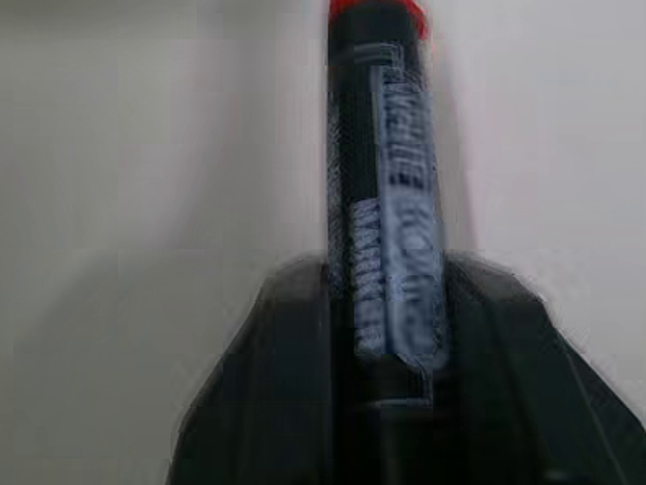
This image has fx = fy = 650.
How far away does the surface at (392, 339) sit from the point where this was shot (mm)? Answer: approximately 76 millimeters
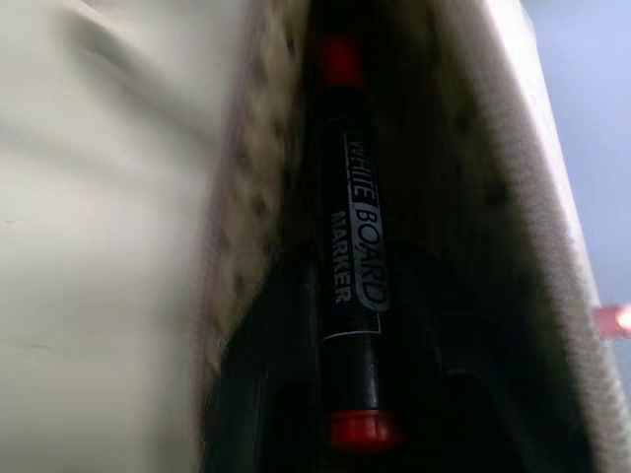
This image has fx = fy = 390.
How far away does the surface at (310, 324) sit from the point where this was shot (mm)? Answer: approximately 66 millimeters
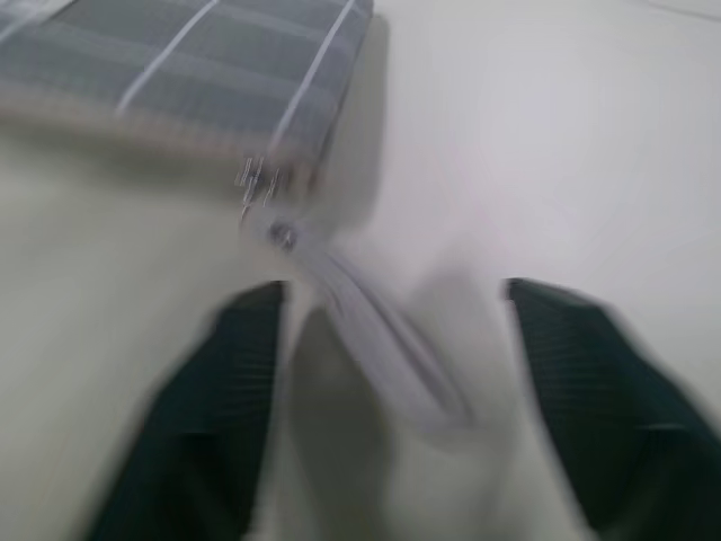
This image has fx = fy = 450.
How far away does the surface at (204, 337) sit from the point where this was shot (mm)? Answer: approximately 73 millimeters
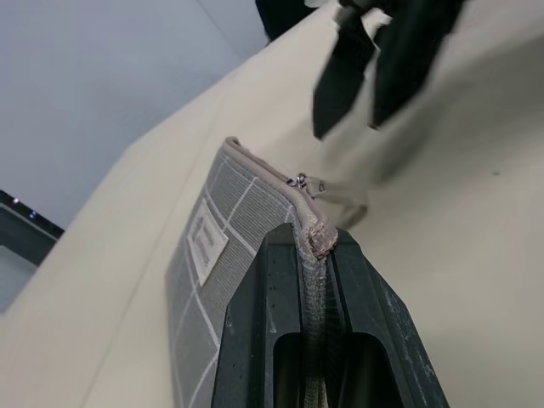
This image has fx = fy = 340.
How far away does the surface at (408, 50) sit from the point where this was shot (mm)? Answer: approximately 141 millimeters
